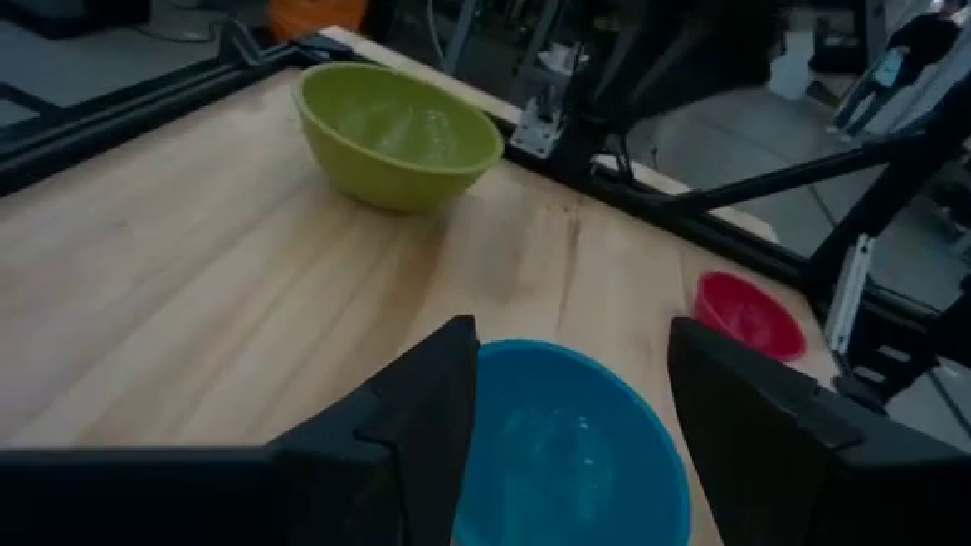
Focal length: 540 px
> Along the approach direction, how far is the blue bowl near column 565, row 457 past the fingertips? Reply in plain English.
Looking down the gripper's axis, the fingertips are behind the blue bowl near column 565, row 457 by 17.9 centimetres.
